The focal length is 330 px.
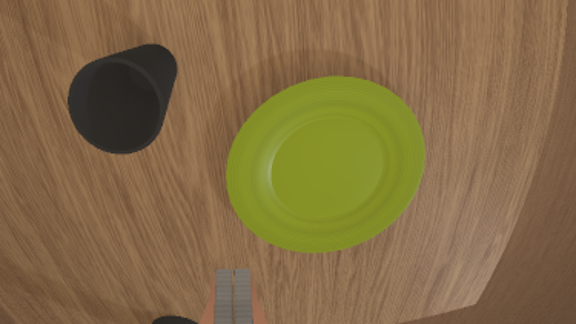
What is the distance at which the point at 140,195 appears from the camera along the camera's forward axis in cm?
34.6

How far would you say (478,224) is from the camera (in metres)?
0.43

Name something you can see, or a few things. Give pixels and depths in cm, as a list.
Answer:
- cup (123, 99): 25.4 cm
- plate (326, 165): 34.7 cm

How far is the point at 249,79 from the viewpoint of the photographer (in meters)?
0.30

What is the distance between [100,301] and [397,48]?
1.759 ft

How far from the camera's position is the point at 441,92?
0.32 meters

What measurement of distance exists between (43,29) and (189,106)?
16.7 centimetres

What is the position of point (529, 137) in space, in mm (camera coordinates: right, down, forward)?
(321, -36, 365)

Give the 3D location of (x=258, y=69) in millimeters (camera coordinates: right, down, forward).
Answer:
(-25, -83, 293)

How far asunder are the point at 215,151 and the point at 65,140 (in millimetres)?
166

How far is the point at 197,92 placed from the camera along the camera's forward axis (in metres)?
0.30

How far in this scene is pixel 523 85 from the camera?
0.33 metres

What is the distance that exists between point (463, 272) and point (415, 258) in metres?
0.12

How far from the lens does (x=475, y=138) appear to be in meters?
0.36

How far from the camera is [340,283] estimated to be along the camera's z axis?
0.46 m
